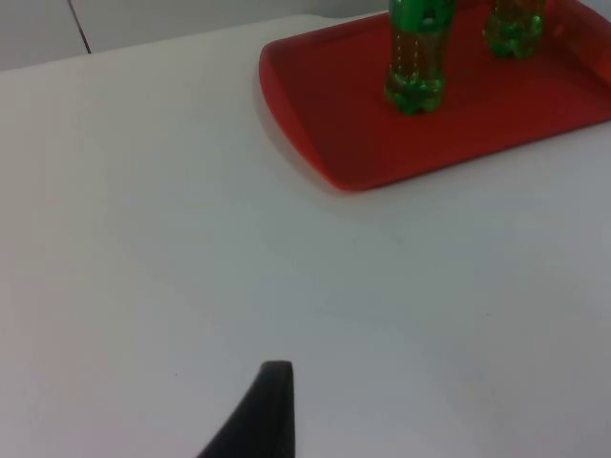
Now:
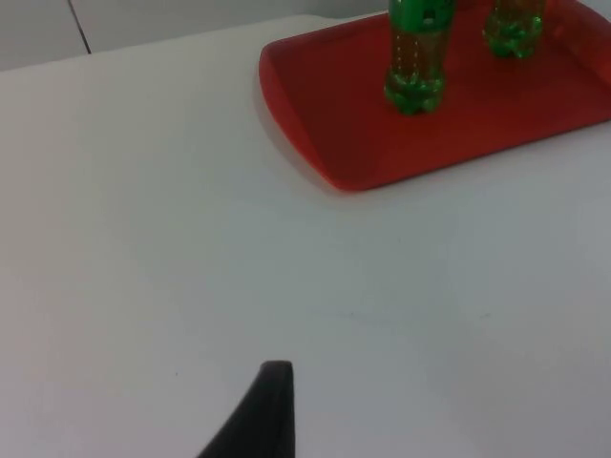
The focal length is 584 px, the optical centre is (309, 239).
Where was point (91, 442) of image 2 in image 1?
[91, 442]
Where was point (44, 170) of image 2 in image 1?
[44, 170]
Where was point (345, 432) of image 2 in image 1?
[346, 432]
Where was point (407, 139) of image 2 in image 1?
[407, 139]
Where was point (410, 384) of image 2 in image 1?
[410, 383]
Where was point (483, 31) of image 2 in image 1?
[483, 31]
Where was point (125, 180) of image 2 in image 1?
[125, 180]
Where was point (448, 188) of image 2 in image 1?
[448, 188]
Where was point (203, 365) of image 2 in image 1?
[204, 365]
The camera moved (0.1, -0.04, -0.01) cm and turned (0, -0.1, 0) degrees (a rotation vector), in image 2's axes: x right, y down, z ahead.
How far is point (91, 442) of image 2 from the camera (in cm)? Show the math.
In image 1: (91, 442)
Lens distortion: small
With the camera's turn undone = (91, 442) rotated by (0, 0.1, 0) degrees = (92, 442)
Disparity in x = 92 - 91 = 1 px, too small to triangulate
Estimated depth ≈ 40.5 cm
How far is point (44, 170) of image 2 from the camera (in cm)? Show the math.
In image 1: (44, 170)
Lens distortion: small
With the camera's turn undone = (44, 170) rotated by (0, 0.1, 0) degrees = (45, 170)
Disparity in x = 45 - 44 = 1 px, too small to triangulate
Estimated depth ≈ 58.0 cm
